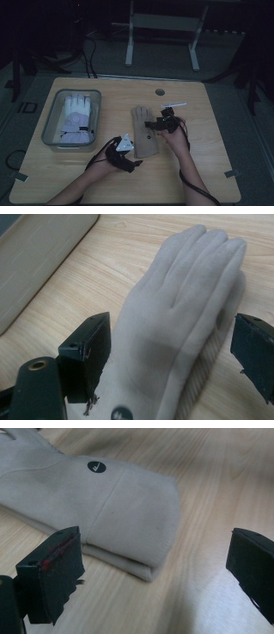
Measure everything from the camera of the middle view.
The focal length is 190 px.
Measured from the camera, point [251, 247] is one hundred sixty-seven millimetres away.
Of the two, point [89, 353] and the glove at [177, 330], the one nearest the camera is point [89, 353].
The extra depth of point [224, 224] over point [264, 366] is one hundred twenty millimetres.
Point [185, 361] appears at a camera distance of one hundred ten millimetres.
